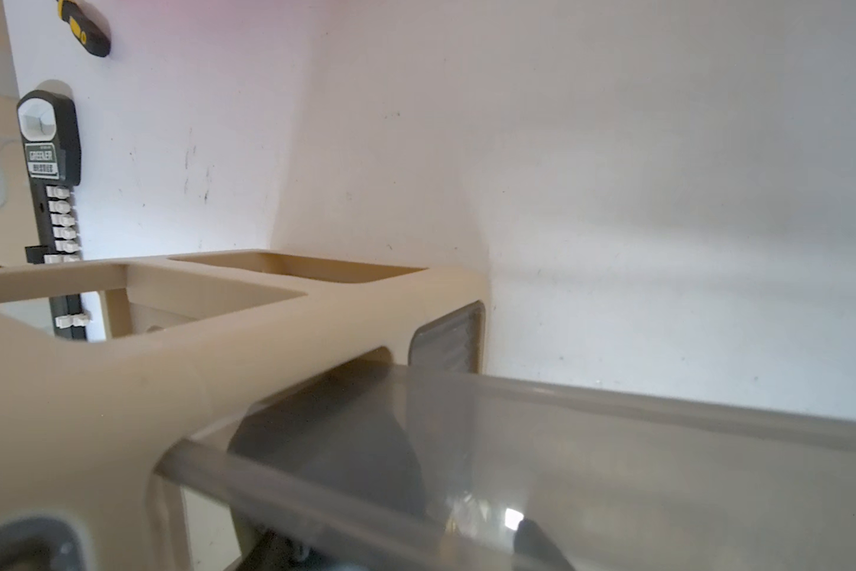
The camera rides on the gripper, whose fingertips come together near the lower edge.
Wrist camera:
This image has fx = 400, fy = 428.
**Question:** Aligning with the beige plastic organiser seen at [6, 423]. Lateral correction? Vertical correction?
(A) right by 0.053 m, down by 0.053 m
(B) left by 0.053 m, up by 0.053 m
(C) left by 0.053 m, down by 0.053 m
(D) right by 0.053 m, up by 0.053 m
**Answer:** B

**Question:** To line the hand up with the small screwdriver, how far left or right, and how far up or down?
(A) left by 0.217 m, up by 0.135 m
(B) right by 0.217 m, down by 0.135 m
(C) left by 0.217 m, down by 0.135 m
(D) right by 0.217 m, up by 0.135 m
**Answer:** A

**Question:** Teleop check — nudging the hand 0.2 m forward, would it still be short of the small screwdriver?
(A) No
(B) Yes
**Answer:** B

